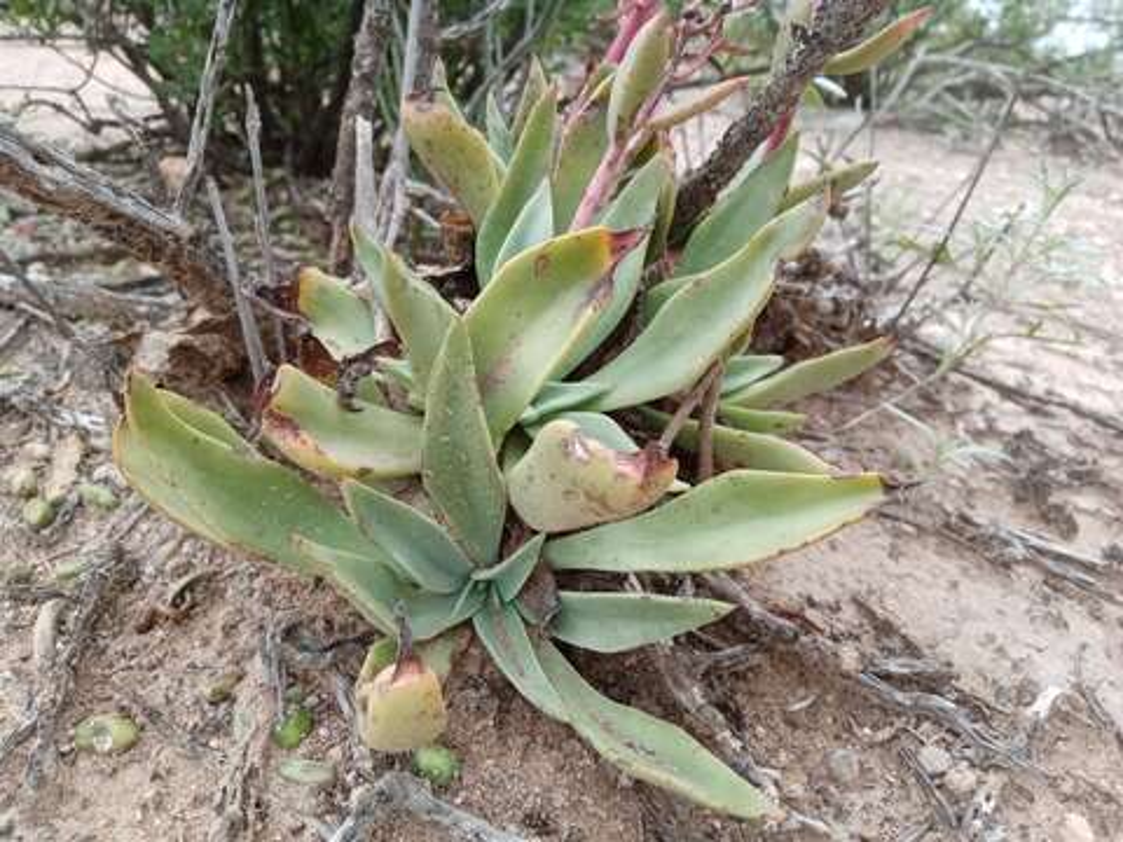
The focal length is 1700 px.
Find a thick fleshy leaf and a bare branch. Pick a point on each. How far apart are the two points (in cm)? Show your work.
Thick fleshy leaf: at (721, 525), depth ≈ 57.2 cm
Bare branch: at (263, 211), depth ≈ 64.0 cm
Gap in the image plane ≈ 20.1 cm
Depth gap = 64.0 - 57.2 = 6.8 cm
Distance = sqrt(gap in the image plane^2 + depth gap^2) = sqrt(20.1^2 + 6.8^2) = 21.2 cm
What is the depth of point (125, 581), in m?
0.65
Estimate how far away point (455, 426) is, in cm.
56.1
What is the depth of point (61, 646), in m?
0.62
